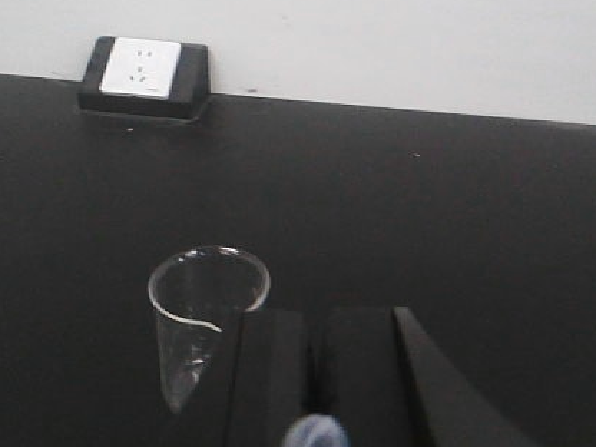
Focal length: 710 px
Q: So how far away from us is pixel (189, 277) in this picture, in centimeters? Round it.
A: 48
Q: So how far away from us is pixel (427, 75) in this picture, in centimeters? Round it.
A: 89
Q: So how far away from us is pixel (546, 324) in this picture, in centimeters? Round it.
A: 57
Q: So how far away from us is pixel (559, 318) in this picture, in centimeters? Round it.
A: 58
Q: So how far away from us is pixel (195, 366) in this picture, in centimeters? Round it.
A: 44
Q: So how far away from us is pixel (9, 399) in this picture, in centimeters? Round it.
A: 50
